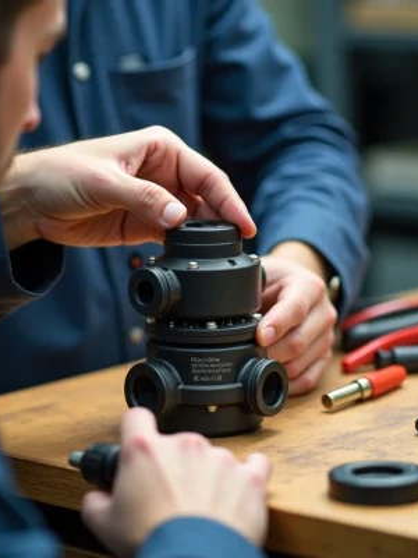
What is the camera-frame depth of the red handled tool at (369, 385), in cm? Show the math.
Edges: (321, 402), (407, 373)
True size across the line of sight ≈ 6.0 cm
Size in pixels = √((407 - 321)² + (402 - 373)²) = 91 px
Focal length ≈ 1790 px
Distance = focal length × true size / size in pixels = 1790 × 6.0 / 91 = 118.0 cm
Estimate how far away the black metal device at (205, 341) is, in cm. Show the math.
Edges: (205, 220), (206, 436)
True size across the line of sight ≈ 13.3 cm
Size in pixels = √((206 - 205)² + (436 - 220)²) = 216 px
Distance = focal length × true size / size in pixels = 1790 × 13.3 / 216 = 110.2 cm
